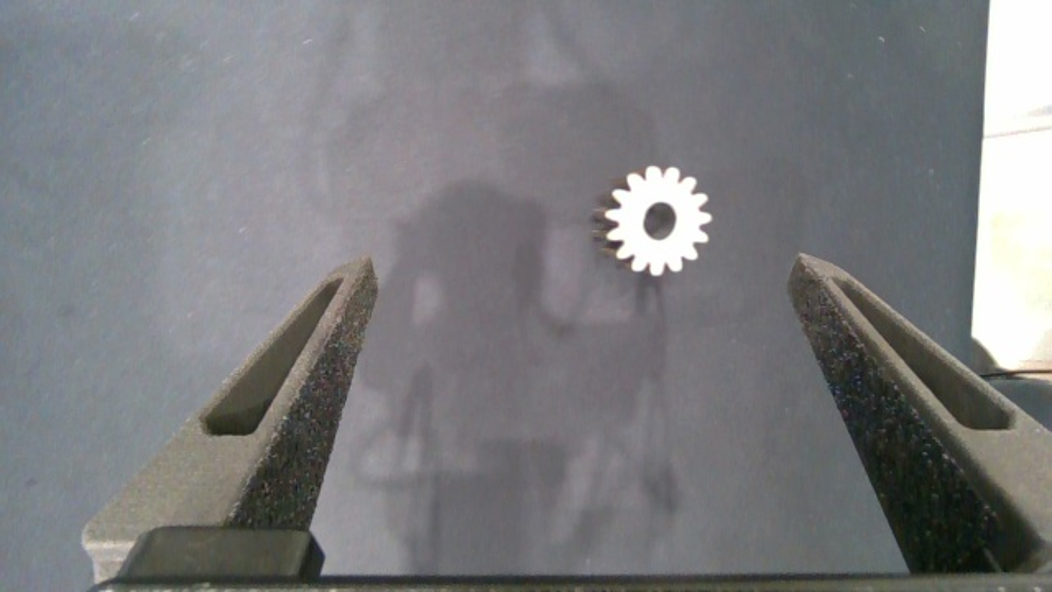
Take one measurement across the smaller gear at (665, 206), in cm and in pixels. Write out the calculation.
True size ≈ 4.1 cm
Edge pixels: (631, 260), (685, 178)
Apparent size = sqrt((685 - 631)^2 + (260 - 178)^2) = 98 px
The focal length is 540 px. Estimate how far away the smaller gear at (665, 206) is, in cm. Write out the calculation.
Depth = focal length * true size / apparent size = 540 * 4.1 / 98 = 22.6 cm
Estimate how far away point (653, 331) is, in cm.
23.8
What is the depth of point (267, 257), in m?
0.208
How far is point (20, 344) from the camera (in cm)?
19.9
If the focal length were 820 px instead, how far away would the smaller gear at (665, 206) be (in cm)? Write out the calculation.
Depth = focal length * true size / apparent size = 820 * 4.1 / 98 = 34.3 cm
